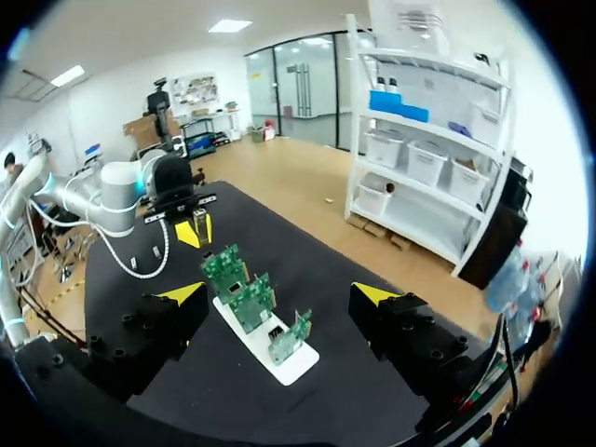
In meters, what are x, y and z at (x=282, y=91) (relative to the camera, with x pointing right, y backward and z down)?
(-0.069, -3.624, -2.706)

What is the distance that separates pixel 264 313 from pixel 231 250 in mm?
113

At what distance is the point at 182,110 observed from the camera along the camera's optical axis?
131.32 inches

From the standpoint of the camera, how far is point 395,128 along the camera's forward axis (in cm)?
137.3

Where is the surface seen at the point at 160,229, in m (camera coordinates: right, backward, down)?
(-0.417, -0.561, 0.041)

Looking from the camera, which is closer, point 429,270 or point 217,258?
point 217,258

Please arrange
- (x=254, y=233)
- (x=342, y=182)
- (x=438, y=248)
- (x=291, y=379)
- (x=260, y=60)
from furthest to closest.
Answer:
(x=260, y=60) > (x=342, y=182) > (x=438, y=248) > (x=254, y=233) > (x=291, y=379)

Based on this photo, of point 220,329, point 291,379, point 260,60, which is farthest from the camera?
point 260,60

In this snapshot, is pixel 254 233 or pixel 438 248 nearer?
pixel 254 233

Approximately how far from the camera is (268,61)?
3.423 m

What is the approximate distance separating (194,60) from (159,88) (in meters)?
2.507

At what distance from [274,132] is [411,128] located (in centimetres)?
339.4

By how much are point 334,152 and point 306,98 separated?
1237 millimetres

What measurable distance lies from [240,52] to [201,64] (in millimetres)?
1113

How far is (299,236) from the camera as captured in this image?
51.9 cm

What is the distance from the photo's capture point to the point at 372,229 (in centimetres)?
153.3

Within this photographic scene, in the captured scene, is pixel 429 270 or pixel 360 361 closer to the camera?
pixel 360 361

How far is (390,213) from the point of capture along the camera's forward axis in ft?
4.783

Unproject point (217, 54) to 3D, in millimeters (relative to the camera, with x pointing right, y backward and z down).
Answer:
(-1574, -3160, -3753)

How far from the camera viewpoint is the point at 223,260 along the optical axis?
0.280m

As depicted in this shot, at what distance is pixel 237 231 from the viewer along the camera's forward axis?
1.792 ft

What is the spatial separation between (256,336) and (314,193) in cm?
196.4

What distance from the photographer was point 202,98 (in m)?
3.517
